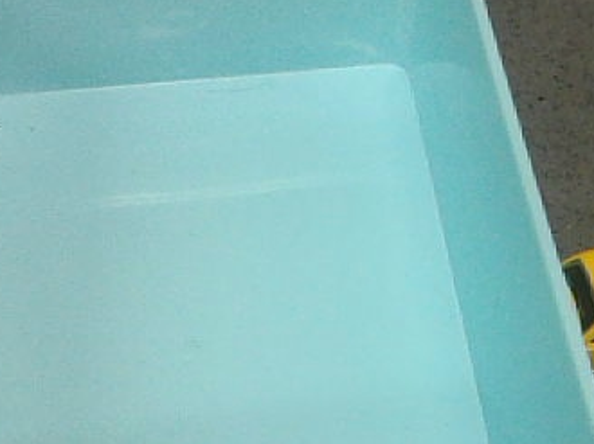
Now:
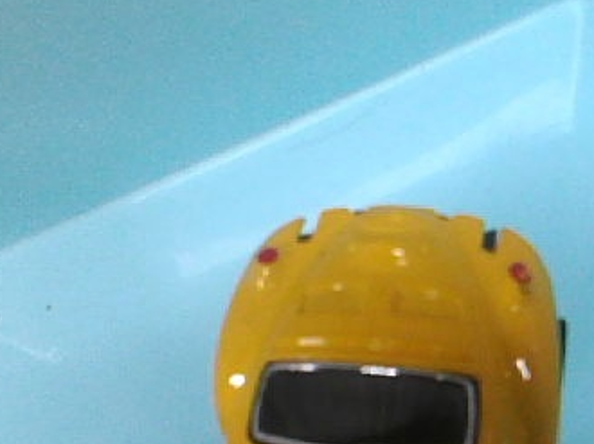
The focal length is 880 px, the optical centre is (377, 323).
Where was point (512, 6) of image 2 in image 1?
[357, 51]
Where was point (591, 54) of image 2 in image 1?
[396, 94]
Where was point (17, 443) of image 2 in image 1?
out of view
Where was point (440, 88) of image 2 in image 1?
[306, 86]
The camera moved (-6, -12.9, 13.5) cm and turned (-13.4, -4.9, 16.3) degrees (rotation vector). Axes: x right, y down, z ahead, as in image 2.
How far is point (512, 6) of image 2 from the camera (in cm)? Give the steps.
In image 1: (357, 51)
Lens distortion: small
Without the rotation = (357, 51) rotated by (13.4, 4.9, -16.3) degrees = (319, -185)
Shift in x = 319 - 512 = -193 px
Pixels from centre = 319 - 377 = -58 px
Depth = (focal length · move right - pixels from centre · move ahead) / shift = (880 · (-6) - (-58) · 13.5) / (-193) = (-5280 - (-783)) / (-193) = -4497 / (-193) = 23.3 cm
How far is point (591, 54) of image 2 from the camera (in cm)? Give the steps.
In image 1: (396, 94)
Lens distortion: small
Without the rotation = (396, 94) rotated by (13.4, 4.9, -16.3) degrees = (374, -150)
Shift in x = 374 - 591 = -217 px
Pixels from centre = 374 - 377 = -3 px
Depth = (focal length · move right - pixels from centre · move ahead) / shift = (880 · (-6) - (-3) · 13.5) / (-217) = (-5280 - (-40.5)) / (-217) = -5239.5 / (-217) = 24.1 cm
